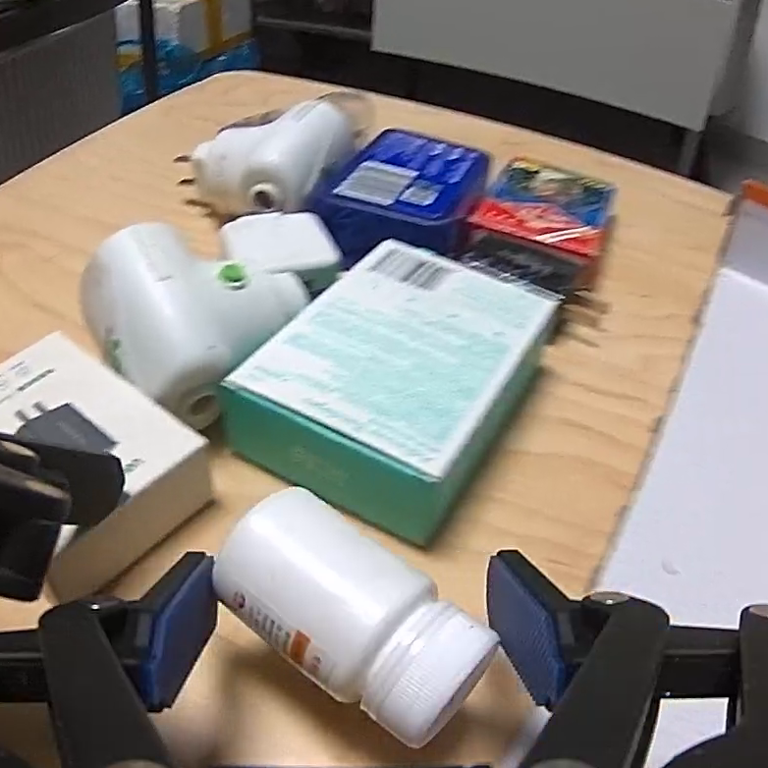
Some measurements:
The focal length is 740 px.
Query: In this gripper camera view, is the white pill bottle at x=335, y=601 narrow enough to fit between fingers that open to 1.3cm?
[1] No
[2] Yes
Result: 1
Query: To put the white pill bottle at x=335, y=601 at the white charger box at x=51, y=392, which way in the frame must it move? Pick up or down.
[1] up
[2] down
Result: 1
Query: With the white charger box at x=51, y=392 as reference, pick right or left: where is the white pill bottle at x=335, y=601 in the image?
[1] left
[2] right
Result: 2
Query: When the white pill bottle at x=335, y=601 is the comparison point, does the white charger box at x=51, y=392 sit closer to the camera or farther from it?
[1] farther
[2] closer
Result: 1
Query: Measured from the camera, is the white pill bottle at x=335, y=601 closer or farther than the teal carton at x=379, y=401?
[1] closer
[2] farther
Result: 1
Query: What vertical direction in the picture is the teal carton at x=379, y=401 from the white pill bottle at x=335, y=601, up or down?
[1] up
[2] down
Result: 1
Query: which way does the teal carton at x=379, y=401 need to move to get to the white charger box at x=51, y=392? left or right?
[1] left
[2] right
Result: 1
